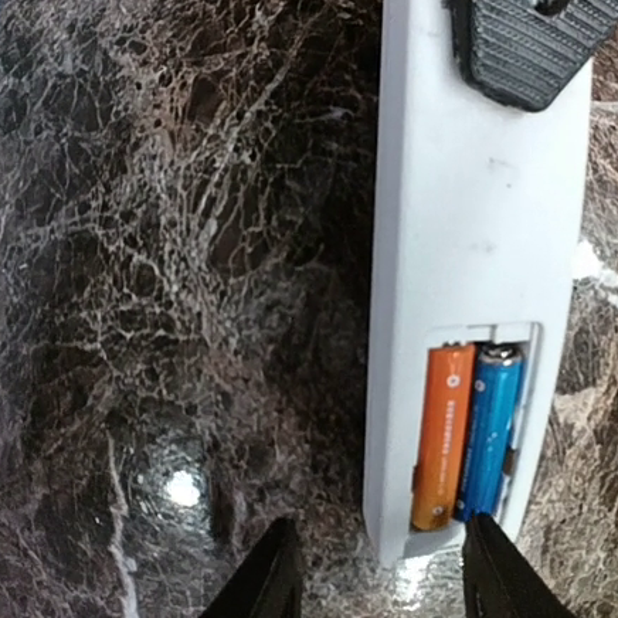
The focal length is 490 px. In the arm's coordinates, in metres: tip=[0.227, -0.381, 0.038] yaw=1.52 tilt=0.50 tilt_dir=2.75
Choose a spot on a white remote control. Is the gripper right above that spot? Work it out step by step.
White remote control: pixel (476, 221)
Where the gripper would land: (383, 536)
Error right in the picture: about 0.013 m
Error up in the picture: about 0.062 m
Picture right, in the arm's axes = (cos(yaw), sin(yaw)) = (cos(1.52), sin(1.52)) = (0.051, 0.999)
Picture up, in the arm's axes = (-sin(yaw), cos(yaw)) = (-0.999, 0.051)
Move = error right * picture right + error up * picture up = 0.013 * (0.051, 0.999) + 0.062 * (-0.999, 0.051) = (-0.061, 0.016) m
New position = tip + move = (0.227, -0.381) + (-0.061, 0.016) = (0.166, -0.365) m
Length of the move = sqrt((-0.061)^2 + 0.016^2) = 0.063 m
Lined up (within 0.02 m)? 0.063 >= 0.02, so no
